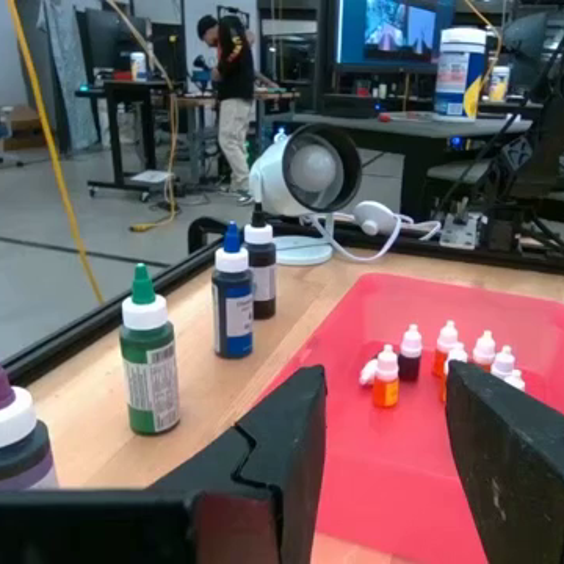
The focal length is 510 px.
**From the camera's view, which of the two is not the leftmost: the small food coloring bottle at pixel (384, 386) or the green-capped bottle at pixel (148, 329)?**
the small food coloring bottle

**If a finger tracing straight across the picture must touch the small food coloring bottle at pixel (384, 386) before the green-capped bottle at pixel (148, 329), does it start from the right or left?**
right

